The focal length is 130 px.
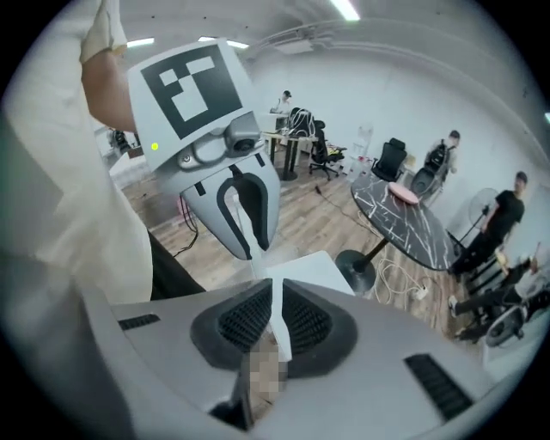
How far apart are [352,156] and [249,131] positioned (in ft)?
10.27

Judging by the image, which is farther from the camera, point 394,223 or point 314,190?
point 314,190

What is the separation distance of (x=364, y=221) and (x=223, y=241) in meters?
1.89

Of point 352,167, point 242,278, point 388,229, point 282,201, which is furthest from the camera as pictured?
point 352,167

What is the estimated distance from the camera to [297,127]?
1.56 meters

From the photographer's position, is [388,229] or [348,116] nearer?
[388,229]

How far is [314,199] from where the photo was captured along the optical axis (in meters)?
1.83

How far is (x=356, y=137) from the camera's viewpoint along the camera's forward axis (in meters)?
2.31

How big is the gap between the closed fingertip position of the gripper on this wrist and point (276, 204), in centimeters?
8.4

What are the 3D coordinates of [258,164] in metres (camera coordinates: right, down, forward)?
(-0.019, -0.056, 0.129)

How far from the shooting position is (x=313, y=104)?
2627 mm

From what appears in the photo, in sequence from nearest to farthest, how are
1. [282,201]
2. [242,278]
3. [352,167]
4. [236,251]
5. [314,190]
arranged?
[236,251] < [242,278] < [282,201] < [314,190] < [352,167]

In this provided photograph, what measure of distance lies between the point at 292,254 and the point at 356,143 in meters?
2.71

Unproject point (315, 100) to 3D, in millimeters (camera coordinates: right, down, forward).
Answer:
(968, -2950, 2520)

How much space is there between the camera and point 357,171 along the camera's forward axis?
2.34m

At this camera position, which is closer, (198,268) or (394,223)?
(394,223)

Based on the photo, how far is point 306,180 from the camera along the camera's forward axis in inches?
89.38

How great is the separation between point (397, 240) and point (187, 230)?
5.330 feet

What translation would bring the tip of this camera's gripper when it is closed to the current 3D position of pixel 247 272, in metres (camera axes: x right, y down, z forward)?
(-0.226, 0.374, 0.852)

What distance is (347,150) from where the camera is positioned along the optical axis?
255.2cm

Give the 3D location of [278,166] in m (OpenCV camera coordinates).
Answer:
(0.021, -1.095, 2.637)

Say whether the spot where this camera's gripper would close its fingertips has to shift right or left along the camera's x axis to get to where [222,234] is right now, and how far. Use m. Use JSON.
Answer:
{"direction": "left", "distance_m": 0.047}

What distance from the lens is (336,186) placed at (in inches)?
86.63

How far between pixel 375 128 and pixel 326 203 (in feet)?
6.97

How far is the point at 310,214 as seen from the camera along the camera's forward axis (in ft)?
5.17

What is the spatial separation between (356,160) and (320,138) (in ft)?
3.50

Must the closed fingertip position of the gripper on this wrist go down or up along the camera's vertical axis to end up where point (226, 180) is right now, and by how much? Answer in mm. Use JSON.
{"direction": "up", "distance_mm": 89}
